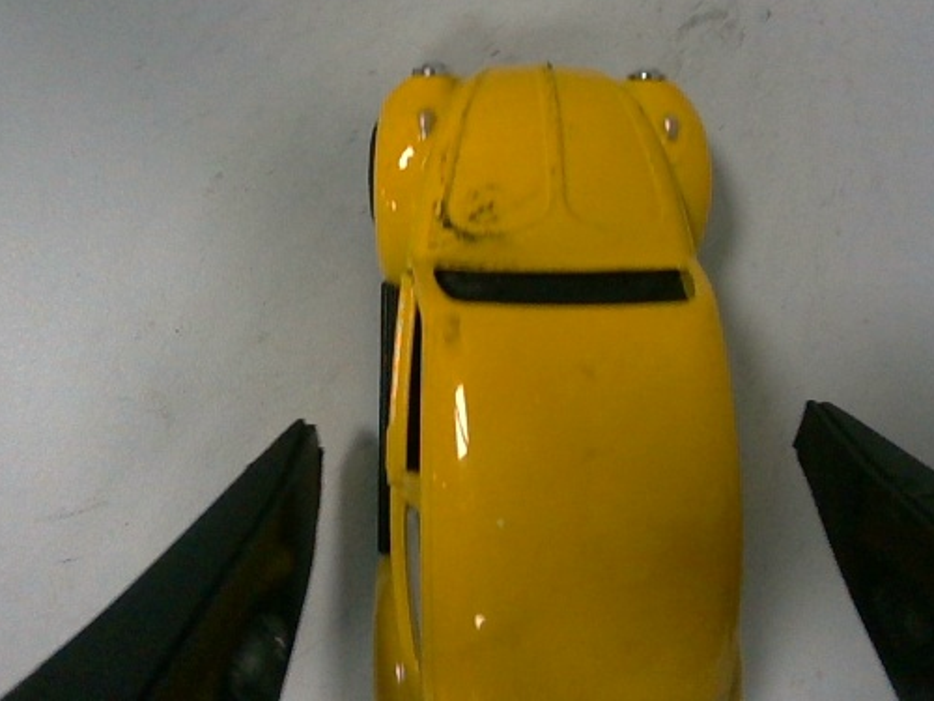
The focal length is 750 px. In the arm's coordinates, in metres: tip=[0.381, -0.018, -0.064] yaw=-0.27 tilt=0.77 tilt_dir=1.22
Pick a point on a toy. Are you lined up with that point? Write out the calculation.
Toy: at (551, 423)
Spot straight below the gripper: (526, 428)
Offset right in the image ~ 0.000 m
Offset up in the image ~ 0.000 m
Image right, in the arm's axes = (cos(yaw), sin(yaw)) = (cos(-0.27), sin(-0.27)) = (0.964, -0.267)
Image up, in the arm's axes = (-sin(yaw), cos(yaw)) = (0.267, 0.964)
Move = offset right * image right + offset up * image up = 0.000 * (0.964, -0.267) + 0.000 * (0.267, 0.964) = (0.000, 0.000) m
New position = tip + move = (0.381, -0.018) + (0.000, 0.000) = (0.381, -0.018) m
Length of the move = sqrt(0.000**2 + 0.000**2) = 0.000 m
Lined up (within 0.02 m)? 0.000 < 0.02, so yes
